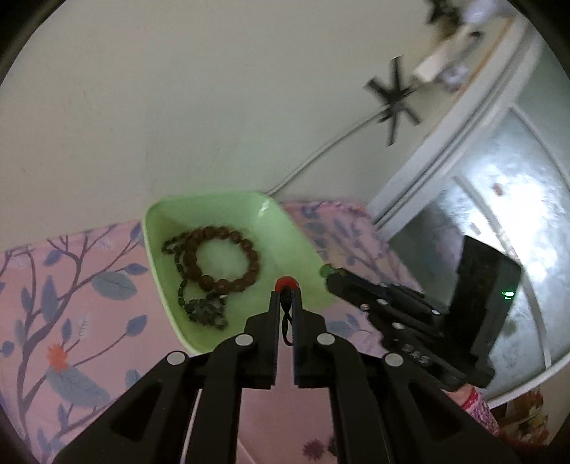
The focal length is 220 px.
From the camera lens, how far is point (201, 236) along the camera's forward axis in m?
0.25

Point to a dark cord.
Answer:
(286, 304)

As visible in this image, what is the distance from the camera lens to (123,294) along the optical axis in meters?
0.17

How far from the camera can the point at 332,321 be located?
0.886 ft

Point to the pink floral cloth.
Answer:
(89, 303)

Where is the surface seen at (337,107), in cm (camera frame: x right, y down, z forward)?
(6.4, -16.7, 22.8)

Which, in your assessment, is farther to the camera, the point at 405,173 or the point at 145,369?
the point at 405,173

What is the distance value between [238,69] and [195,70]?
0.120ft

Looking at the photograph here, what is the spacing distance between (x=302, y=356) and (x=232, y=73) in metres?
0.20

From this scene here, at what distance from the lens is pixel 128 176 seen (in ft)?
0.53

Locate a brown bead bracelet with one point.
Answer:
[221,260]

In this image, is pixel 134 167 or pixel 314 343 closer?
pixel 314 343

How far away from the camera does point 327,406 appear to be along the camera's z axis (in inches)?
7.41

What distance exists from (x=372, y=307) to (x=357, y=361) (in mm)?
100

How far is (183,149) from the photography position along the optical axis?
177mm

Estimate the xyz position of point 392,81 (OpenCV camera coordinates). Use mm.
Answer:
(149, -226, 217)

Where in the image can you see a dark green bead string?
(206, 310)

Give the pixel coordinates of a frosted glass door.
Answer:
(499, 221)

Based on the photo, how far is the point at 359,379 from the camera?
0.178ft

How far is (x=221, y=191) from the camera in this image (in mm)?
255

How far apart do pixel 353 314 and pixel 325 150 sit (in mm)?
239

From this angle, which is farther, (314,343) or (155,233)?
(155,233)

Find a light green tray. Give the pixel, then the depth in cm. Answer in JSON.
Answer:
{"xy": [249, 213], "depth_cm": 28.9}
